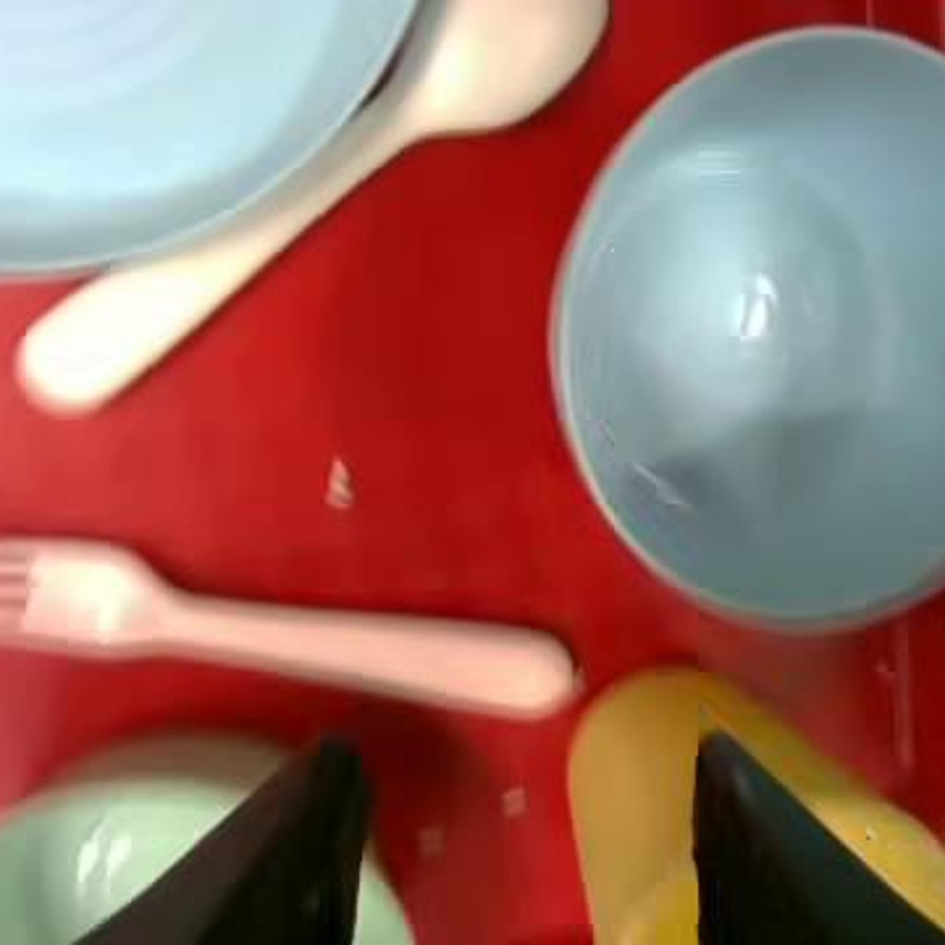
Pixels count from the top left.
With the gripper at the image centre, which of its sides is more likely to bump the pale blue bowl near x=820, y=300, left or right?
right
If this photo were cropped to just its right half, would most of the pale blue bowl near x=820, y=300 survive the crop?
yes
